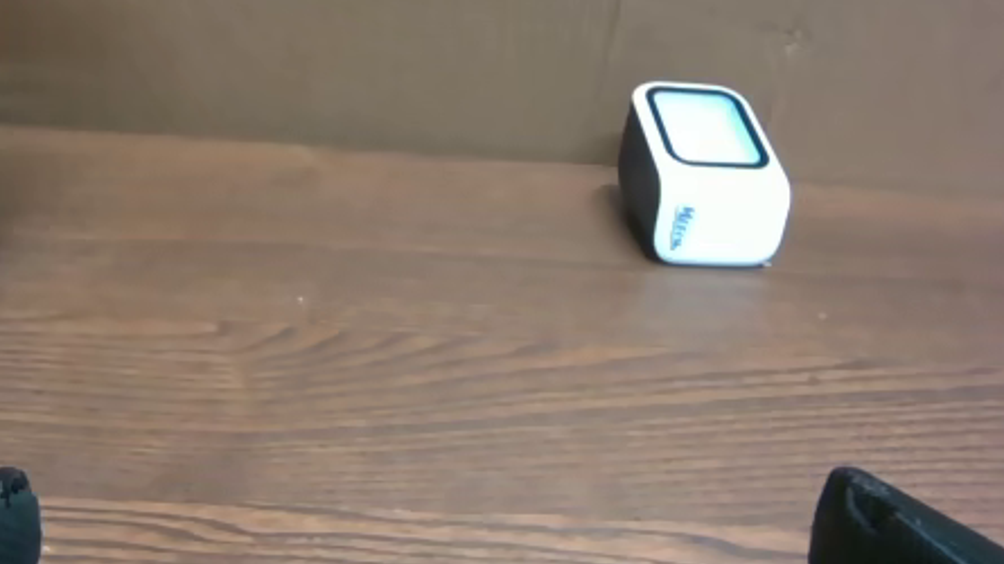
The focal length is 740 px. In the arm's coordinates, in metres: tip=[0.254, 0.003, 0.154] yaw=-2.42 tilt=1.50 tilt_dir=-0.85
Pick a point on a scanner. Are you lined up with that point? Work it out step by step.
Scanner: pixel (707, 174)
Spot straight below the gripper: below the image
Error right in the image: about 0.198 m
Error up in the image: about 0.365 m
Image right, in the arm's axes = (cos(yaw), sin(yaw)) = (cos(-2.42), sin(-2.42)) = (-0.751, -0.661)
Image up, in the arm's axes = (-sin(yaw), cos(yaw)) = (0.661, -0.751)
Move = error right * image right + error up * image up = 0.198 * (-0.751, -0.661) + 0.365 * (0.661, -0.751) = (0.093, -0.405) m
Target = tip + move = (0.254, 0.003) + (0.093, -0.405) = (0.347, -0.402) m
Length of the move = sqrt(0.093^2 + (-0.405)^2) = 0.416 m
Lined up (within 0.02 m)? 0.416 >= 0.02, so no
